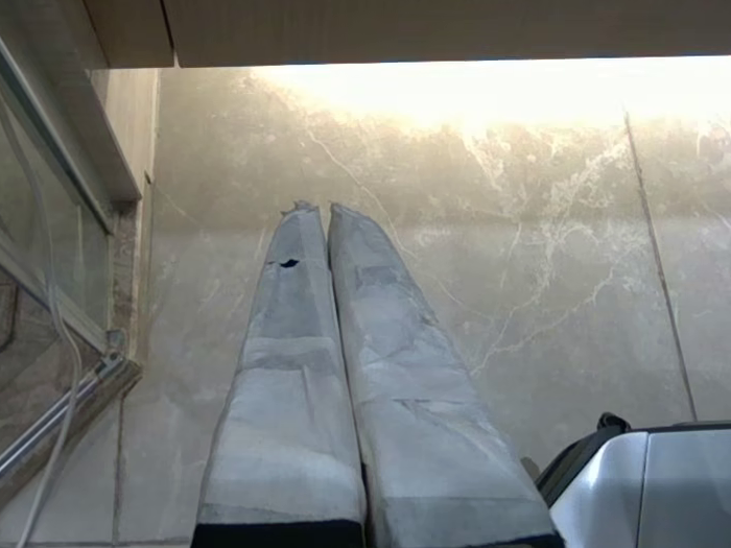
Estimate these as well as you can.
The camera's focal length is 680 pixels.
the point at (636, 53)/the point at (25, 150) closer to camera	The point at (25, 150).
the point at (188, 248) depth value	697 millimetres.
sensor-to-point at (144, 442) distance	618 millimetres.
